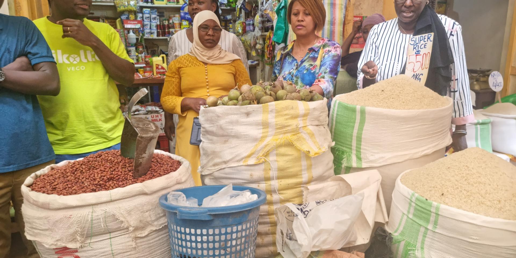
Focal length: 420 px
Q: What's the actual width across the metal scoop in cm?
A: 14
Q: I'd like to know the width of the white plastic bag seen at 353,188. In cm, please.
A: 37
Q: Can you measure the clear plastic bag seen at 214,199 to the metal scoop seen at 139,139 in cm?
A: 36
